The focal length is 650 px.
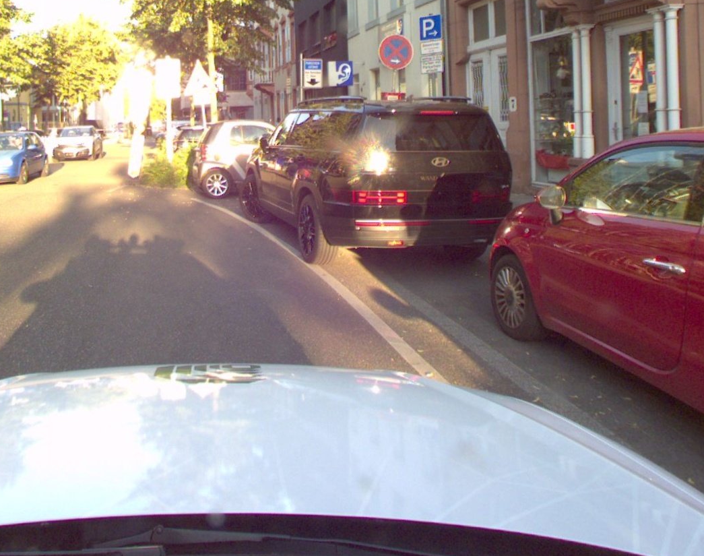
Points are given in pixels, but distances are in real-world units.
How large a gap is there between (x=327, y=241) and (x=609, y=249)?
3.31 meters

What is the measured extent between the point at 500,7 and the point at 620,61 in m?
3.99

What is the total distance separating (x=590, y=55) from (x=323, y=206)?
587 cm

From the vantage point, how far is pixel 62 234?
831 cm

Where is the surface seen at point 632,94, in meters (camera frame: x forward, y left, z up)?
(10.43, -3.98, 2.71)

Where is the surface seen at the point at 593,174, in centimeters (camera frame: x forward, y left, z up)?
(426, -137, 63)

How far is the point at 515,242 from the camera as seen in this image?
490cm

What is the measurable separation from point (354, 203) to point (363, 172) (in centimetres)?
29

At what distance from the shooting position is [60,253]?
23.5 feet

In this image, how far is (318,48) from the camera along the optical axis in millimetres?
27457

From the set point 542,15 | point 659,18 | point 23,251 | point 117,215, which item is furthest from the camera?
point 542,15

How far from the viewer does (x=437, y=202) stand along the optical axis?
6.36 m

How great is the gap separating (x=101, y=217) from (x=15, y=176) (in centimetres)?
751

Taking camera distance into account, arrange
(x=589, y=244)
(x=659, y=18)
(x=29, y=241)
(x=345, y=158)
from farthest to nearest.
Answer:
(x=659, y=18) → (x=29, y=241) → (x=345, y=158) → (x=589, y=244)

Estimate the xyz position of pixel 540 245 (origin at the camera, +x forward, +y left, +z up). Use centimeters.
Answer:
(460, -113, 24)

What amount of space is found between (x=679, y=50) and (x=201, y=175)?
25.9ft

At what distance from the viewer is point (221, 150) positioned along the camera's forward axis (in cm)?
1313

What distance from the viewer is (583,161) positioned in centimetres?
436

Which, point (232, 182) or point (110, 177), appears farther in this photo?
point (110, 177)

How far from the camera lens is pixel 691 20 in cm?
863

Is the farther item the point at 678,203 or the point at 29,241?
the point at 29,241

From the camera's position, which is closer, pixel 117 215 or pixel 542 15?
pixel 117 215

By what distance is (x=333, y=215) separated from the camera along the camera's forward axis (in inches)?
256
